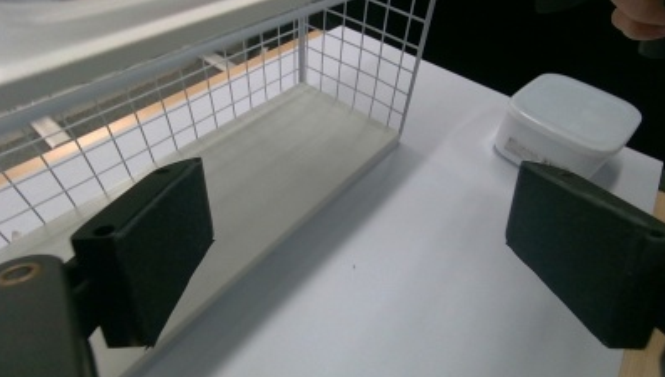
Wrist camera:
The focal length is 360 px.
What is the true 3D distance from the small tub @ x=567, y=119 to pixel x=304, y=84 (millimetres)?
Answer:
about 301 mm
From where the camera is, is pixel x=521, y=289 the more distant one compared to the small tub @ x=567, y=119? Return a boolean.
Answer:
false
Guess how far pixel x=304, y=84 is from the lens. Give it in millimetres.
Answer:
about 469 mm
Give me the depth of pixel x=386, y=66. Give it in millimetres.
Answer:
about 540 mm
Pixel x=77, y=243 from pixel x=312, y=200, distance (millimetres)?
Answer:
about 273 mm
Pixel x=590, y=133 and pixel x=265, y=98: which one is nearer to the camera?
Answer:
pixel x=590, y=133
